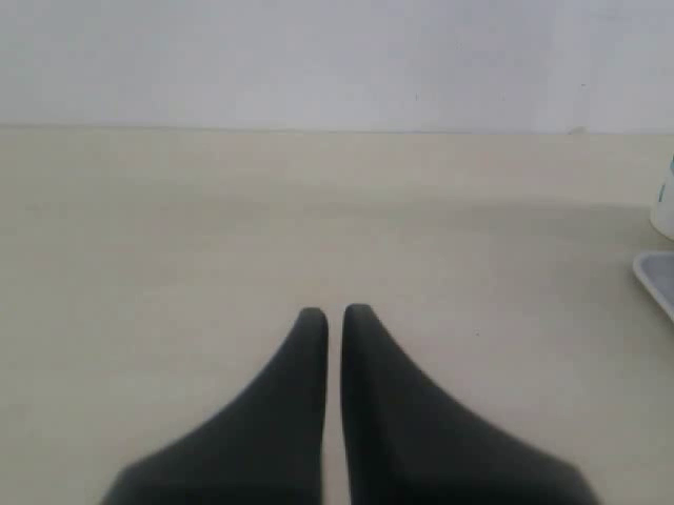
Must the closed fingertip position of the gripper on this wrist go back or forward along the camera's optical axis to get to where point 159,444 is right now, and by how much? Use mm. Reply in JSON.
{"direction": "forward", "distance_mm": 172}

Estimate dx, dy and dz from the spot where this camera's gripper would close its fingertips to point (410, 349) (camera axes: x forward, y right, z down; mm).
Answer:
(234, 50, 51)

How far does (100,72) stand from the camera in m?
0.614

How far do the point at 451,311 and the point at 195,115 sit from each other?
1.385 feet

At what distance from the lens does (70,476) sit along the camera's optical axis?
275 mm

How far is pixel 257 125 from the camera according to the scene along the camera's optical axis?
2.163 feet

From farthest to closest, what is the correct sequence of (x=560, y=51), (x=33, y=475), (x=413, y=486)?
(x=560, y=51) → (x=33, y=475) → (x=413, y=486)

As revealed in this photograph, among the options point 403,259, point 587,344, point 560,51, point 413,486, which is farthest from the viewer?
point 560,51

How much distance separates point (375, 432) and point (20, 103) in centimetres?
71.2

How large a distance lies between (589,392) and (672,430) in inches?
1.84

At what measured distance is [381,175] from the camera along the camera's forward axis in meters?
0.571

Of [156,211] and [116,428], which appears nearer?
[116,428]

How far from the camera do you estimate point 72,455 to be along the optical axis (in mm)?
285

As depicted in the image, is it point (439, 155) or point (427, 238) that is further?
point (439, 155)

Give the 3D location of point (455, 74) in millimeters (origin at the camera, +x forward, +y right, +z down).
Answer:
(626, 145, -186)

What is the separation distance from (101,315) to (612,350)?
359 mm

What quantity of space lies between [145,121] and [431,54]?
359 millimetres

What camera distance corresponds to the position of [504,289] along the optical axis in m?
0.410

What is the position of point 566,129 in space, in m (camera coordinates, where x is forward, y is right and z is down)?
(0.676, 0.299, -0.128)

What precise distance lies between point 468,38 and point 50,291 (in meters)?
0.500

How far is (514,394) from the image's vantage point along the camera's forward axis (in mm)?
326

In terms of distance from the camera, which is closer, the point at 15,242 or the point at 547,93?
the point at 15,242

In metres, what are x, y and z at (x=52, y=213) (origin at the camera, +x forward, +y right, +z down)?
(0.491, -0.265, -0.015)

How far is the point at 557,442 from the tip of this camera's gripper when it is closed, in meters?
0.236

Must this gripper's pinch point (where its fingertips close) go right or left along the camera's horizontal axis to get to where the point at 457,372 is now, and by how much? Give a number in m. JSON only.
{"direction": "right", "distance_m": 0.078}

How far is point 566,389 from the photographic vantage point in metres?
0.329

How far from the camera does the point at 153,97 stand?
634 millimetres
